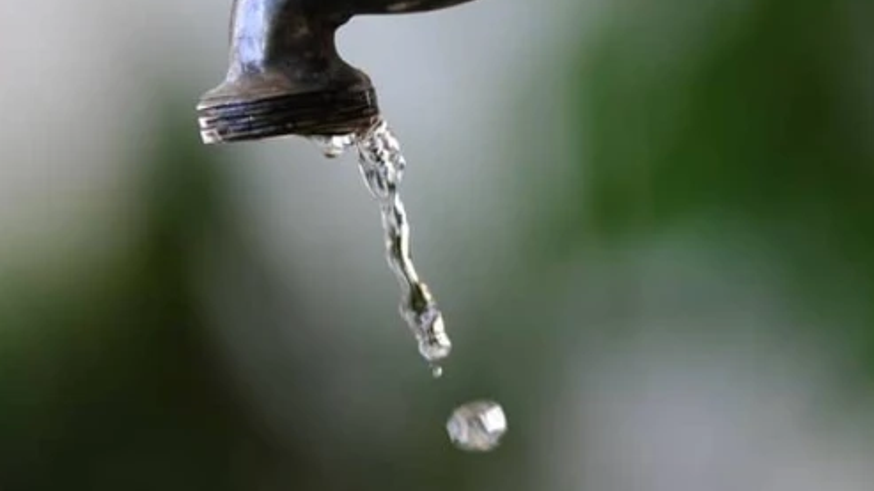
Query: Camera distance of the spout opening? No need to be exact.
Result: 378 millimetres
